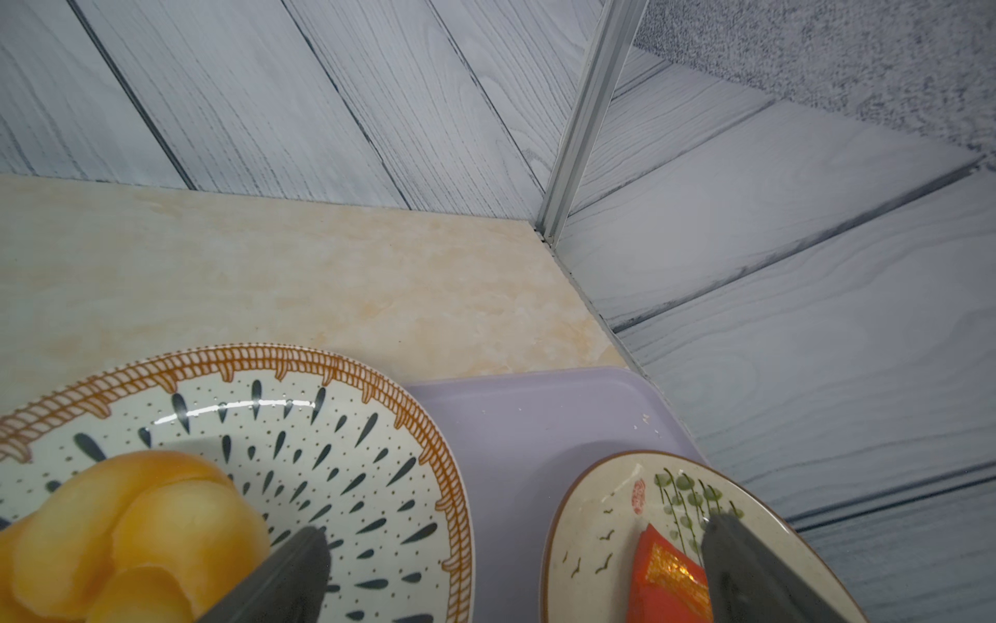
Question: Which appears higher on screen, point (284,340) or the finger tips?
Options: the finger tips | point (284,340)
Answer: point (284,340)

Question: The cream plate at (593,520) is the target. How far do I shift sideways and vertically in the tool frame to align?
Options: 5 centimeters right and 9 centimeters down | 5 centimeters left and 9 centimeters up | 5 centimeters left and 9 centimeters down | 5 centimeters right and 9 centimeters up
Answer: 5 centimeters right and 9 centimeters down

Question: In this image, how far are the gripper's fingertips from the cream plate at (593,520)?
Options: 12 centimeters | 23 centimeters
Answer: 12 centimeters

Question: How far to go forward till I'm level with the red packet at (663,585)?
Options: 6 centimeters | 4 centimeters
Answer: 4 centimeters

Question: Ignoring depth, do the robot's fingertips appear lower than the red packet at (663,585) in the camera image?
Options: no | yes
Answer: no

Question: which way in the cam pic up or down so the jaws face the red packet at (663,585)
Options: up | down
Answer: down

